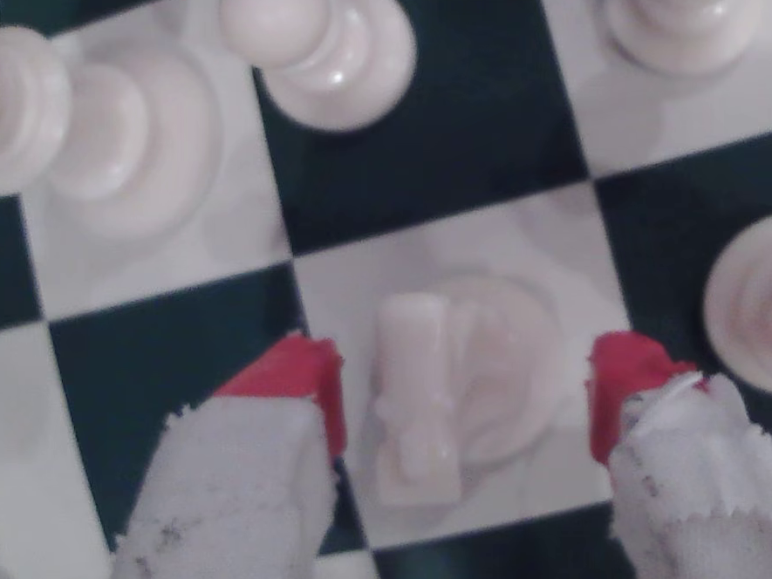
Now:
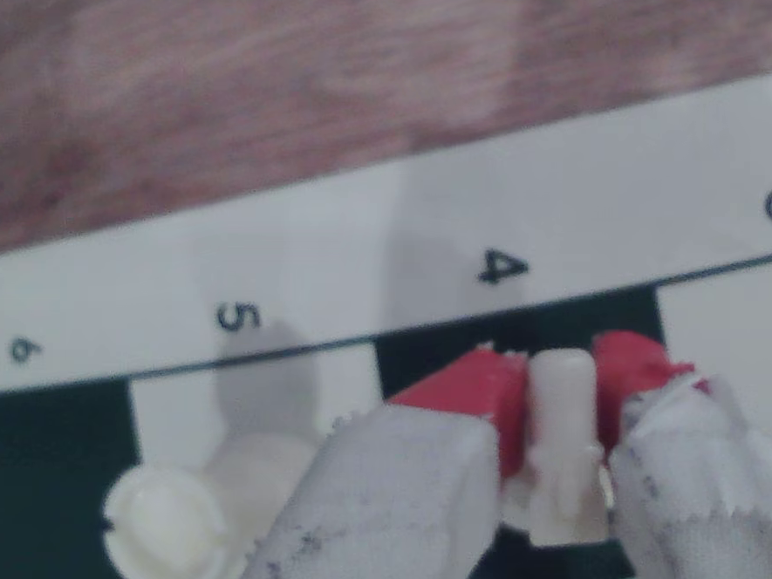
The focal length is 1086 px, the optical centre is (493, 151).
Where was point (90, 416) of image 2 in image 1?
out of view
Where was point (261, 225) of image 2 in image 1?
out of view
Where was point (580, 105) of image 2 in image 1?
out of view
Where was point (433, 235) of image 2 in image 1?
out of view
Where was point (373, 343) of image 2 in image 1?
out of view
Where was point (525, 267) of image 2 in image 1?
out of view
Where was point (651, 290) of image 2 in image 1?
out of view
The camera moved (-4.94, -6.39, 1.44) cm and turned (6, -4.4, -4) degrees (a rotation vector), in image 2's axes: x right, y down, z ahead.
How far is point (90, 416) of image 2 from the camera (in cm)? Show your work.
In image 1: out of view, so can't triangulate
Depth ≈ 14.6 cm
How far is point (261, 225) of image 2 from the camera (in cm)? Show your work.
In image 1: out of view, so can't triangulate
Depth ≈ 14.8 cm
